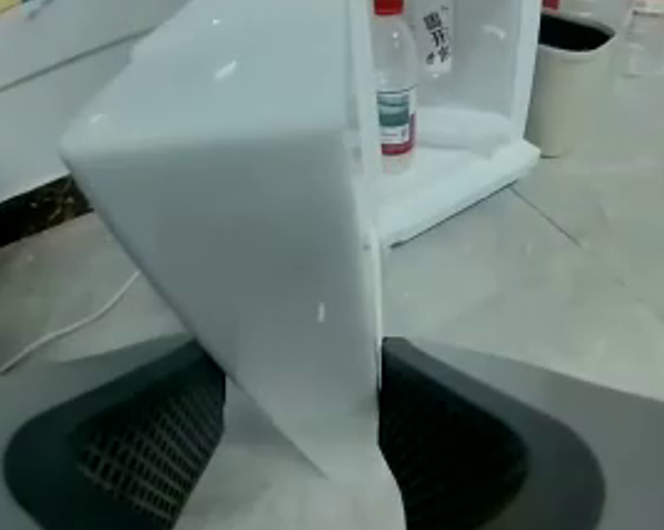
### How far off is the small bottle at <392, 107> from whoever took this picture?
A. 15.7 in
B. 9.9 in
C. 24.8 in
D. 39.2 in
A. 15.7 in

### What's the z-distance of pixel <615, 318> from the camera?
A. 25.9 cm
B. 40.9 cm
B. 40.9 cm

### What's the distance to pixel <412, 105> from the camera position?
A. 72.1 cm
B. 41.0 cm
B. 41.0 cm

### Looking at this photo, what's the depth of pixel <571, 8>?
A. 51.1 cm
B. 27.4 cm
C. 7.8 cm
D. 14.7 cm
A. 51.1 cm

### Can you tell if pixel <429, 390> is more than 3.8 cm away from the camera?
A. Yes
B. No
A. Yes

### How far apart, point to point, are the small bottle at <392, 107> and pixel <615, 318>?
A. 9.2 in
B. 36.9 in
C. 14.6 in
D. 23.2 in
C. 14.6 in

